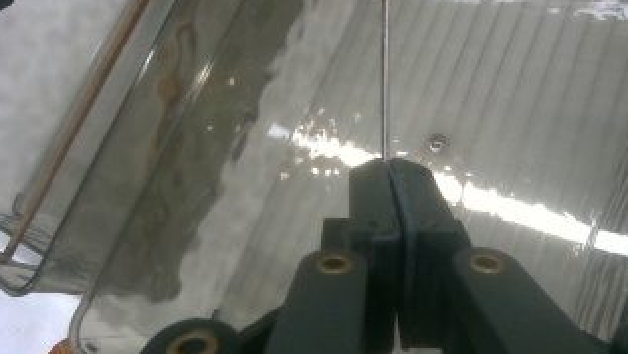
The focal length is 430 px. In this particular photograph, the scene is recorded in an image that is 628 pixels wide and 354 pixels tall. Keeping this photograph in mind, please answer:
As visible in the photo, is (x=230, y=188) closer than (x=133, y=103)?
No

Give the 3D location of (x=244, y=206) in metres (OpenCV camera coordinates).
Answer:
(-0.033, 0.014, 0.215)

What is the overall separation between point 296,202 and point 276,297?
1.85 inches

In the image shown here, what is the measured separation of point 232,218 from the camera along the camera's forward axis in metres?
0.210

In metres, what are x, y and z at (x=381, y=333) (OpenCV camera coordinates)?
(0.013, 0.029, 0.080)

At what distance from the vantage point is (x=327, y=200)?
8.44 inches

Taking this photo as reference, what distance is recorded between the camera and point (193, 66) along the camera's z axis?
19.9 cm

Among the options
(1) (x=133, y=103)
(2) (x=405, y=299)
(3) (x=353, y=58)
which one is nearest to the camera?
(2) (x=405, y=299)

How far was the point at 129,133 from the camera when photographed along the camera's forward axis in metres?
0.183

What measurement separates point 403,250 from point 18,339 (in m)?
0.283

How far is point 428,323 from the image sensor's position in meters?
0.078

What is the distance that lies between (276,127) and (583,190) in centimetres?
14.2

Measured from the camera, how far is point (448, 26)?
0.215 m

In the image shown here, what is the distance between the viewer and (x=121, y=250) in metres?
0.162

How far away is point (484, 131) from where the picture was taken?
0.193m

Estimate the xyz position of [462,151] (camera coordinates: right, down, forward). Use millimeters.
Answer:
(69, -12, 194)

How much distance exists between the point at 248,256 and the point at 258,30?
110 millimetres

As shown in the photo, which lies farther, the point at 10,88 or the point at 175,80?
the point at 10,88

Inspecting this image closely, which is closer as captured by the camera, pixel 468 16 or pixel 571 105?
pixel 571 105

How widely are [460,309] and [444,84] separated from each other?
0.163 meters

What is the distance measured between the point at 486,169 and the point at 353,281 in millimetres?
144

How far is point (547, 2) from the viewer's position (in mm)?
198

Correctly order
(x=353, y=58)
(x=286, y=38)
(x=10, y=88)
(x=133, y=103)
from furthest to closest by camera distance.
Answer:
1. (x=10, y=88)
2. (x=353, y=58)
3. (x=286, y=38)
4. (x=133, y=103)
